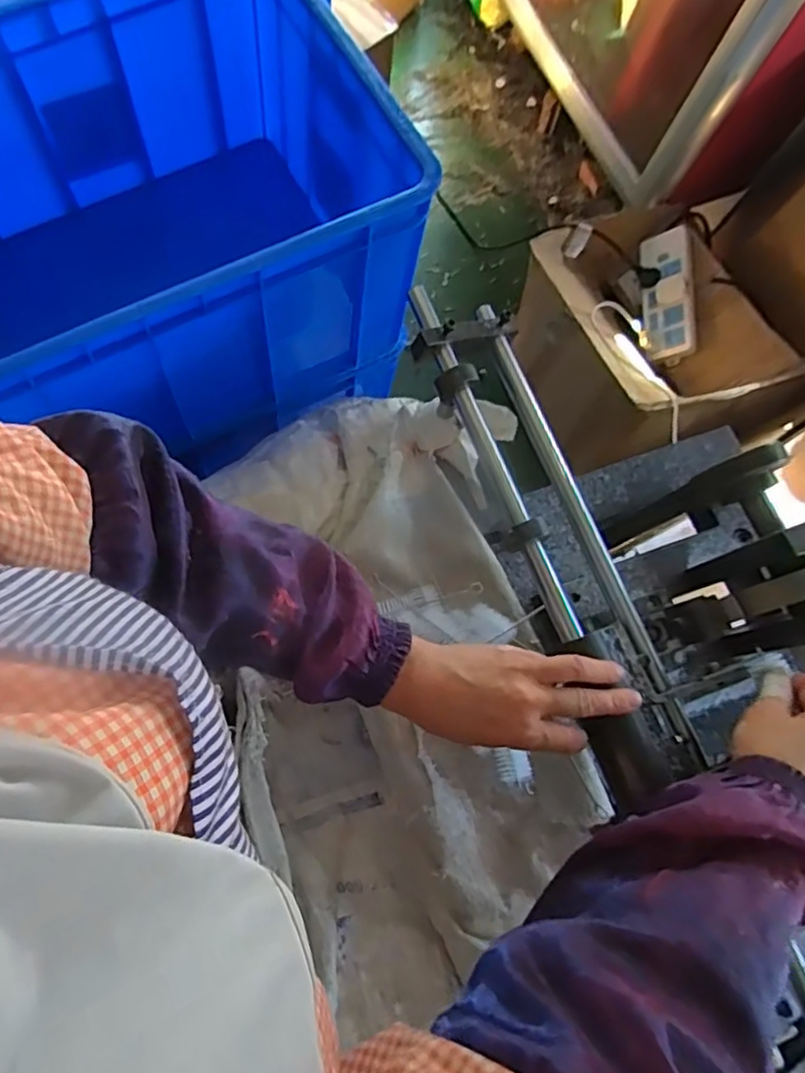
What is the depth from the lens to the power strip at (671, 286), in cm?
110.4
